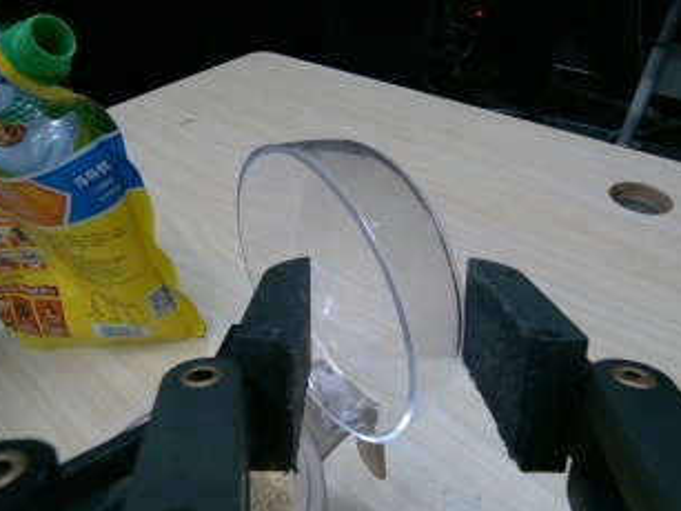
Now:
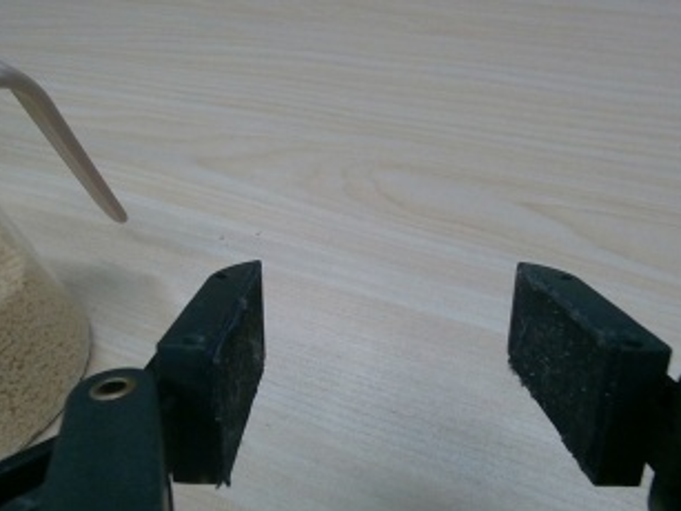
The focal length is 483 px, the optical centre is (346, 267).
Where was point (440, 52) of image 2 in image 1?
[648, 303]
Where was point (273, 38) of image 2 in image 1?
[484, 245]
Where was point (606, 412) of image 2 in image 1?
on the gripper
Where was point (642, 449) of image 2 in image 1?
on the gripper
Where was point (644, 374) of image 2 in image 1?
on the gripper
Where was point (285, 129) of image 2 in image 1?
hidden
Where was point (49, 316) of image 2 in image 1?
out of view
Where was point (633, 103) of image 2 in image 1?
out of view
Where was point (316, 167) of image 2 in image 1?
hidden
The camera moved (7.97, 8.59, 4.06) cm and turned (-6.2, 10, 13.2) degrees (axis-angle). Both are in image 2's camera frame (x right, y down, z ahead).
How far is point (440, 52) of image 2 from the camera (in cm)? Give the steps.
Match in image 1: (648, 303)
Lens distortion: small
With the camera's turn undone = (648, 303) rotated by (6.2, -10, -13.2) degrees = (537, 195)
Disparity in y = 195 - 52 = 143 px
Pixels from centre = 195 - 267 = -72 px
Depth = (focal length * move down - pixels from centre * move ahead) / disparity = (483 * 8.59 - (-72) * 4.06) / 143 = (4148.97 - (-292.32)) / 143 = 4441.29 / 143 = 31.1 cm
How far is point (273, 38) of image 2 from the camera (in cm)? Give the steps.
Match in image 1: (484, 245)
Lens distortion: small
With the camera's turn undone = (484, 245) rotated by (6.2, -10, -13.2) degrees = (384, 173)
Disparity in y = 173 - 38 = 135 px
Pixels from centre = 173 - 267 = -94 px
Depth = (focal length * move down - pixels from centre * move ahead) / disparity = (483 * 8.59 - (-94) * 4.06) / 135 = (4148.97 - (-381.64)) / 135 = 4530.61 / 135 = 33.6 cm
